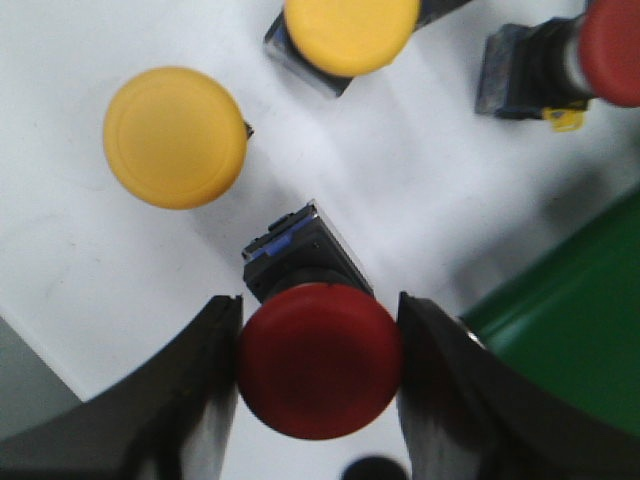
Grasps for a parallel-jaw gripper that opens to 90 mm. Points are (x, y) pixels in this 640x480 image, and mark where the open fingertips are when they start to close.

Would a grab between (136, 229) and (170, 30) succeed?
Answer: Yes

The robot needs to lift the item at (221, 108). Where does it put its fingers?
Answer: [[170, 43], [201, 231]]

